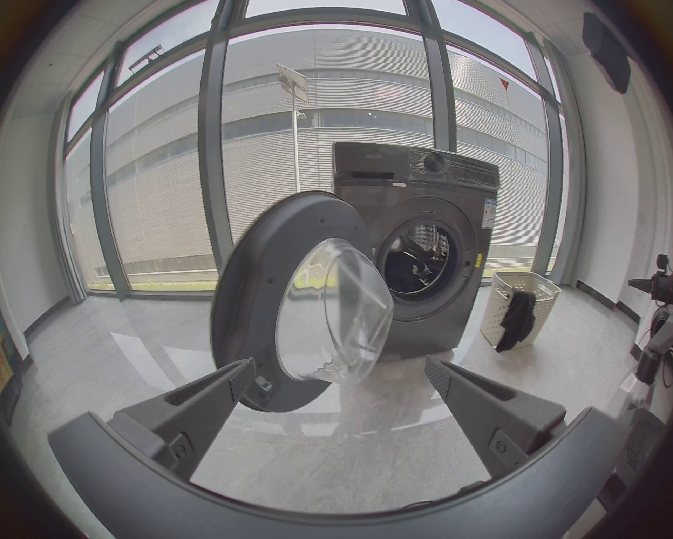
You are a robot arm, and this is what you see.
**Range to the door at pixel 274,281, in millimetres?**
~223 millimetres.

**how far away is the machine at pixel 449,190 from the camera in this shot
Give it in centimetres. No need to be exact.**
~48 centimetres.

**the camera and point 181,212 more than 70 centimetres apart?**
Yep.

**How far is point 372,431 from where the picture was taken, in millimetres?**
~473 millimetres.

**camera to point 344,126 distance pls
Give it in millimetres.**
~947 millimetres.

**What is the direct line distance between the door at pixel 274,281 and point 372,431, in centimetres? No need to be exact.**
~62 centimetres.

